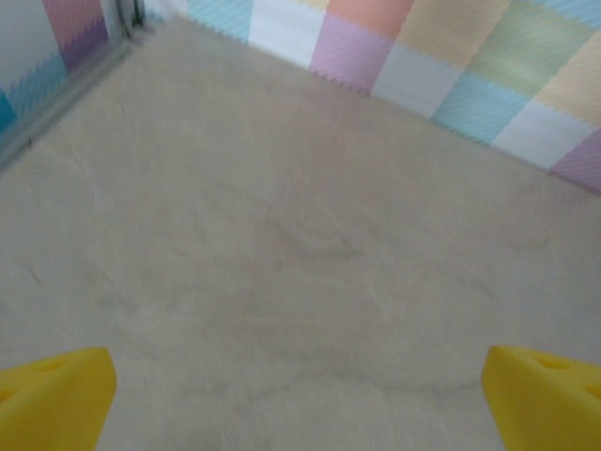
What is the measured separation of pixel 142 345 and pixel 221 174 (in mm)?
176

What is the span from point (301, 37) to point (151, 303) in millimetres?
363

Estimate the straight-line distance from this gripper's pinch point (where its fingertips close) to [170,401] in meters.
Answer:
0.211

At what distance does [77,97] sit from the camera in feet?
1.305

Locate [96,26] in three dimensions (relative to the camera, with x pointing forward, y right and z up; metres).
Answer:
(0.467, -0.255, 0.256)

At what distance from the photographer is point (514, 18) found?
0.373 meters

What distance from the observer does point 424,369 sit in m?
0.315

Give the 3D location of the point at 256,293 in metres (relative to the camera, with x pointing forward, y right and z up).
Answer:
(0.316, -0.033, -0.057)

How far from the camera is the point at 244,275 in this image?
322mm

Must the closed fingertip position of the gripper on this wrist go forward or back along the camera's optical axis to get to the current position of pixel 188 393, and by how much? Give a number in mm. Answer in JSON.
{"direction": "forward", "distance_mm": 174}

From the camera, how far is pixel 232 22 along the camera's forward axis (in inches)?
18.54

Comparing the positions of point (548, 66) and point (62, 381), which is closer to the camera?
point (62, 381)

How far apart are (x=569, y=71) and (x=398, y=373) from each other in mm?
370

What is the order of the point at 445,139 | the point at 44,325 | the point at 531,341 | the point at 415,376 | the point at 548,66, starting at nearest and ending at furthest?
the point at 44,325, the point at 415,376, the point at 531,341, the point at 548,66, the point at 445,139

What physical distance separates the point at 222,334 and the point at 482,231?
0.304 meters

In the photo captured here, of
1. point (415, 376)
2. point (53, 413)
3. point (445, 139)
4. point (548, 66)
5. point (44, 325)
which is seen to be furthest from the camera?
point (445, 139)

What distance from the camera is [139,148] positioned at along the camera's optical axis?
0.365m

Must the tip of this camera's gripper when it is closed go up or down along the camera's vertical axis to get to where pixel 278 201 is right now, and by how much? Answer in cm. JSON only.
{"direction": "up", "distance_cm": 6.0}

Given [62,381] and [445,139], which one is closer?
[62,381]

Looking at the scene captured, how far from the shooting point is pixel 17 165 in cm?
32.6

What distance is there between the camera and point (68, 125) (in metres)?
0.360

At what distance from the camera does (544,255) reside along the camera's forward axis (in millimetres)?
416

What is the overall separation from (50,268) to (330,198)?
10.15 inches

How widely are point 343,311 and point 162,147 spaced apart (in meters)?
0.240

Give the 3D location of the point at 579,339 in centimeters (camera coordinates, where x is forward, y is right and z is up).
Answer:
(36.7, 28.7, -11.4)

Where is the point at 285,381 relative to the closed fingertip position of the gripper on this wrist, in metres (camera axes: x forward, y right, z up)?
(0.193, -0.008, -0.085)

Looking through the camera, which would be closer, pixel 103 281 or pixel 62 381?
pixel 62 381
